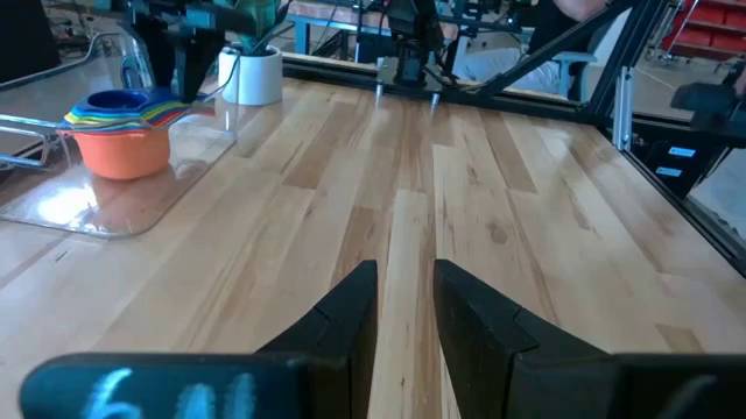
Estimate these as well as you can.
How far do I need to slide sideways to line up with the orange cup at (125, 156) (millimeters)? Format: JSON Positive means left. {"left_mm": 254}
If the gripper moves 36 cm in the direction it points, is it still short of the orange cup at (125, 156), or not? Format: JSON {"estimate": false}
